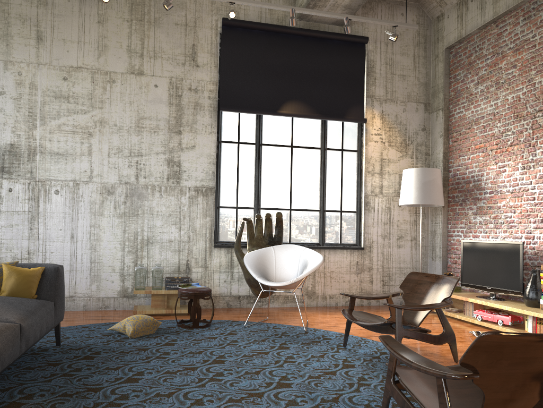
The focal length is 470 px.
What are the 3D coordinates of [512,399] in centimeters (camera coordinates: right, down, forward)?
(116, 86, 225)

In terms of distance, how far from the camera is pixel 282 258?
634 centimetres

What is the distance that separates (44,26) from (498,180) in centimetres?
688

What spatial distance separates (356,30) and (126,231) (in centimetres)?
502

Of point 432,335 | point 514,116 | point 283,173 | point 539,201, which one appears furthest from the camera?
point 283,173

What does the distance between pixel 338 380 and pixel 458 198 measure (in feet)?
15.9

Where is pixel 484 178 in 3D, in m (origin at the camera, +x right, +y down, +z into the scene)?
(3.20, -0.61, 7.04)

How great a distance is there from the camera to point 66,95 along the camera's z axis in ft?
22.3

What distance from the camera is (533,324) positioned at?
18.0 ft

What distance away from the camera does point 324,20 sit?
302 inches

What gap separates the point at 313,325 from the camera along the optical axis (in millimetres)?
6090

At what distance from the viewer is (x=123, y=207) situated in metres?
6.96

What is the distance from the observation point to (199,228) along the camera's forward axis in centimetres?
723

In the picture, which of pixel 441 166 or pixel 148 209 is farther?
pixel 441 166

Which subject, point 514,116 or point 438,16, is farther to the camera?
point 438,16

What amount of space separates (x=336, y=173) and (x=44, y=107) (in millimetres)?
4582

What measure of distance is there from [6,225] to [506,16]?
7.65 metres

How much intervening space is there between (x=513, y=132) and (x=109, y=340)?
5.83 m

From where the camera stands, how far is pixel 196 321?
18.6ft

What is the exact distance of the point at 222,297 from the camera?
729cm

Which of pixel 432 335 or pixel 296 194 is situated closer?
pixel 432 335

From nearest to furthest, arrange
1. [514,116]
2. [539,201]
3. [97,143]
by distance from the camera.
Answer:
[539,201] → [514,116] → [97,143]

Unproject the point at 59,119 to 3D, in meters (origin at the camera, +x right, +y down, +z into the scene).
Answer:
(-3.05, -1.44, 6.77)
